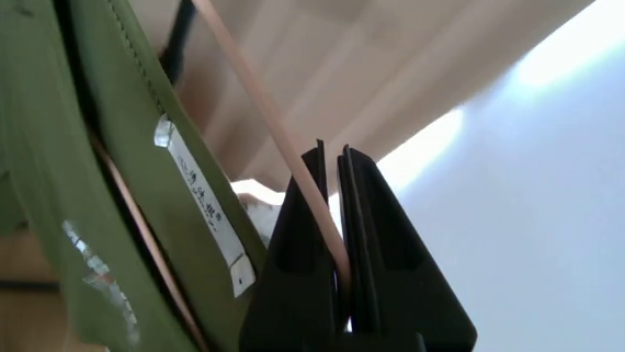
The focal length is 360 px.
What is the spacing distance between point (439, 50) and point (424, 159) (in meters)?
0.35

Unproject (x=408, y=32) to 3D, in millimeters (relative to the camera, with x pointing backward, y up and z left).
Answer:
(-788, 315, -210)

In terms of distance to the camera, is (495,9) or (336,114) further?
(336,114)

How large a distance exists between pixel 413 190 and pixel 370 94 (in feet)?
1.11

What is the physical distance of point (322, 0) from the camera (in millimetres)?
671

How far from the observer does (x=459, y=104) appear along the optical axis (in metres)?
1.01

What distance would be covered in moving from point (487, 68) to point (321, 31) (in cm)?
45.1

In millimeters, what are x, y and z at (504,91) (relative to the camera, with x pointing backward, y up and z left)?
(-912, 214, -488)

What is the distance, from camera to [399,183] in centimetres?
115.6

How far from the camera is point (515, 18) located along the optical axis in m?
0.78

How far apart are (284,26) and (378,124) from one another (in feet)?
1.56

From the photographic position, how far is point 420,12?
742mm

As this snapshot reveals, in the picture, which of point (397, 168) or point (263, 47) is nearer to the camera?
point (263, 47)

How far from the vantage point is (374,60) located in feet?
2.79

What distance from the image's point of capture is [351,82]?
0.91 metres

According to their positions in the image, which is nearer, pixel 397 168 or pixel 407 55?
pixel 407 55

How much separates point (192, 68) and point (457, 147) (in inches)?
28.58

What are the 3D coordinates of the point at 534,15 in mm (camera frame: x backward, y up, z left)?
(-779, 348, -482)

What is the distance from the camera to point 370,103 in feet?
3.29

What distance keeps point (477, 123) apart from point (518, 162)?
15.0 cm

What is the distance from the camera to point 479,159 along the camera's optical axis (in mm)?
958
